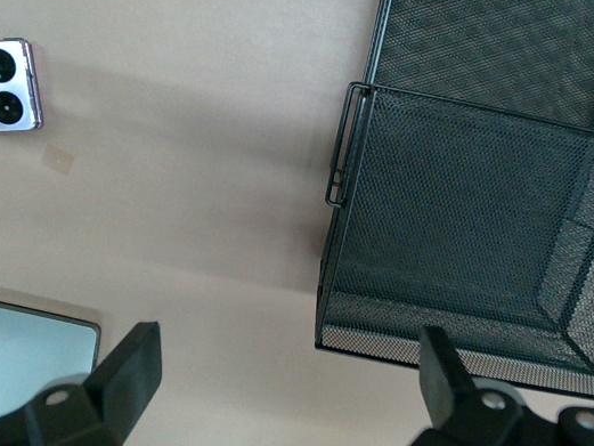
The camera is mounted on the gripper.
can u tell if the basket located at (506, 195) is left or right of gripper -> right
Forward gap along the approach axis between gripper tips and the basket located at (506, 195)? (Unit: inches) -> around 11.6 inches
